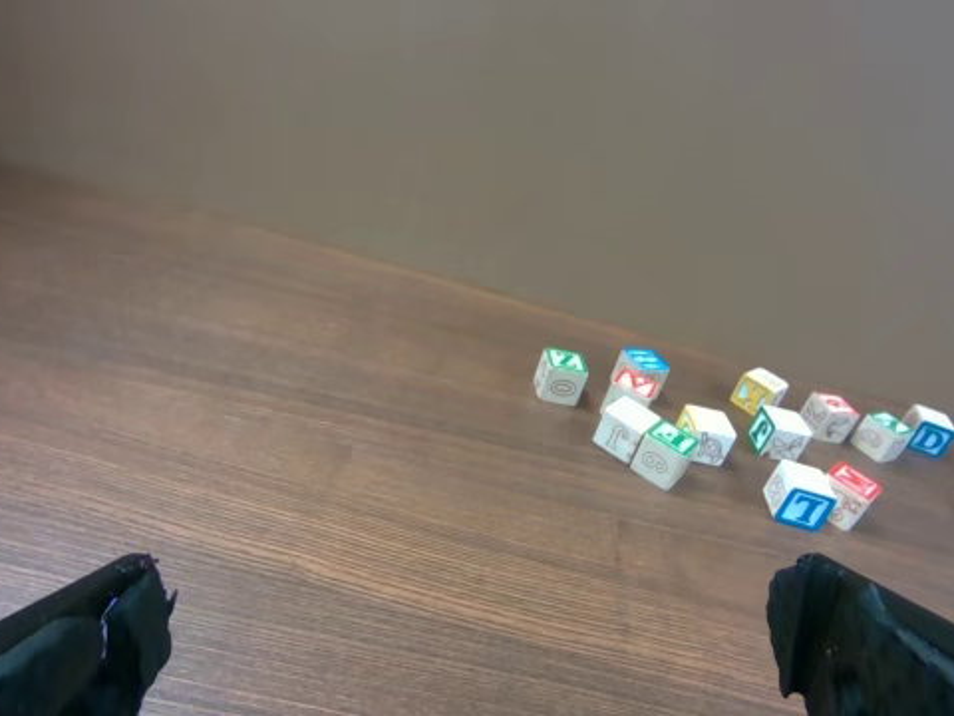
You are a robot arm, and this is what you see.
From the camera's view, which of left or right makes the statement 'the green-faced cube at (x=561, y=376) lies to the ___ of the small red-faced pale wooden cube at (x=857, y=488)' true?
left

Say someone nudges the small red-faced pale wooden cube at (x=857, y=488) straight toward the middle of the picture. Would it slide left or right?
left

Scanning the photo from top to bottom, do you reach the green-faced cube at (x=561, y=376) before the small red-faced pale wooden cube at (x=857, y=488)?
yes

